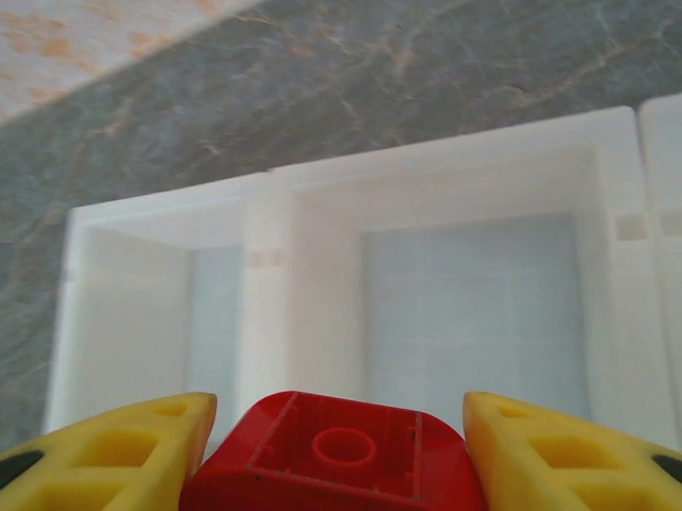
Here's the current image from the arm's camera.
Question: Is it more than 80 cm from the camera to pixel (34, 313)?
[1] No [2] Yes
Answer: 1

Question: Work out which of pixel (633, 182) and pixel (77, 138) is closer to the camera.
[1] pixel (633, 182) [2] pixel (77, 138)
Answer: 1

Question: Which sits further from the lens, pixel (521, 301) or pixel (605, 132)?
[1] pixel (605, 132) [2] pixel (521, 301)
Answer: 2

